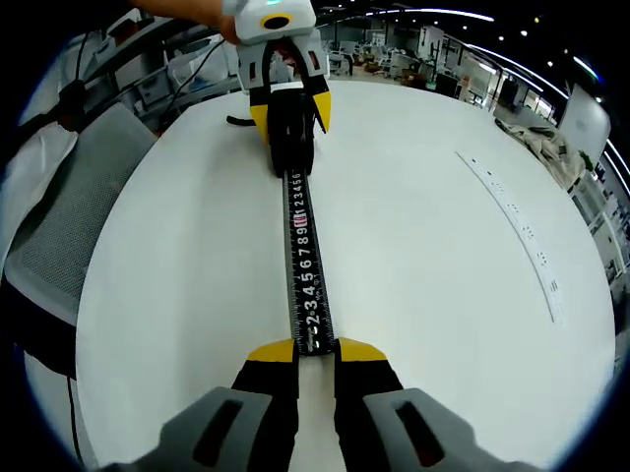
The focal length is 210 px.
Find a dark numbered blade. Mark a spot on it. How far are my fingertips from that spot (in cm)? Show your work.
Where the fingertips would meet: pixel (325, 337), depth ≈ 12.5 cm
Dark numbered blade: pixel (313, 334), depth ≈ 11.6 cm
Forward = object depth - fingertip depth = 11.6 - 12.5 = -0.9 cm
Right of the fingertips ≈ -0.7 cm
Down from the fingertips ≈ -0.7 cm
Distance = √(forward² + right² + down²) = √((-0.9)² + (-0.7)² + (-0.7)²) = 1.3 cm
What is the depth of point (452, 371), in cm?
10.8
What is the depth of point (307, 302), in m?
0.128
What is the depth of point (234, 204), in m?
0.195
